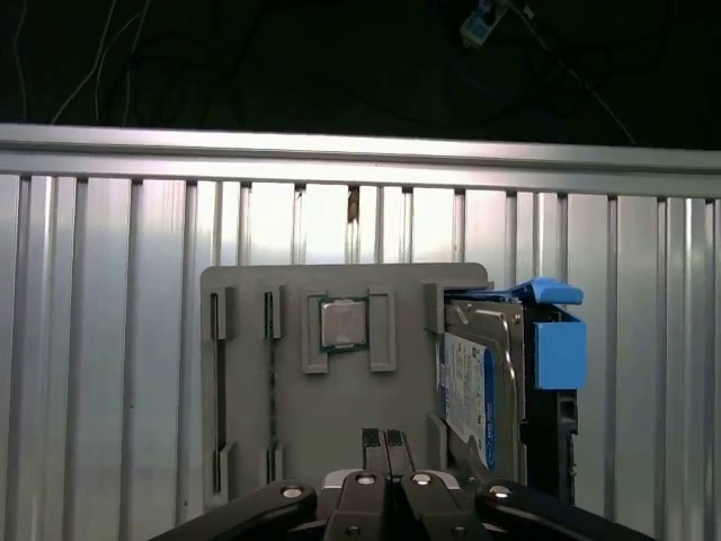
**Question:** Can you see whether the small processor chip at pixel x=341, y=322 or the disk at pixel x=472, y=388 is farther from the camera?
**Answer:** The small processor chip

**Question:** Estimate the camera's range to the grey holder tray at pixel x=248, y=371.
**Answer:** 0.316 metres

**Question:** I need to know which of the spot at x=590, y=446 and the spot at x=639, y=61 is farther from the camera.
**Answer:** The spot at x=639, y=61

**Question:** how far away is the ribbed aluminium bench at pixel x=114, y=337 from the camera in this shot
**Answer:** 0.320 metres

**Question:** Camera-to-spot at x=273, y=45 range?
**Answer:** 1.158 metres

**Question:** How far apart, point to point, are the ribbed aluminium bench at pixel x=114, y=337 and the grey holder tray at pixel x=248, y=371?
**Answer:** 0.101 metres

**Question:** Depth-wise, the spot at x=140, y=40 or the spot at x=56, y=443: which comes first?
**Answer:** The spot at x=56, y=443

